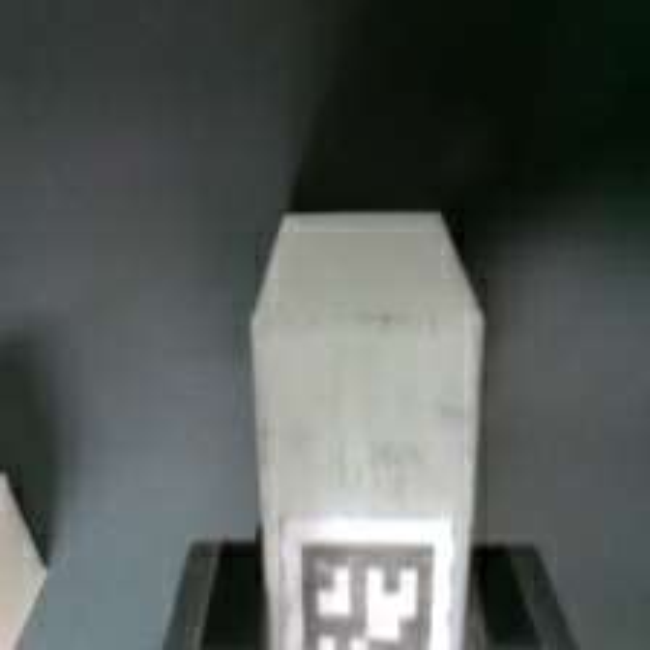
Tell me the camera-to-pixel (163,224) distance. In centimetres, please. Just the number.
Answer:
9.4
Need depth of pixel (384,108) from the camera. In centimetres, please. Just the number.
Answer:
8.3
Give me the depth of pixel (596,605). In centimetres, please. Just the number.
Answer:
11.4
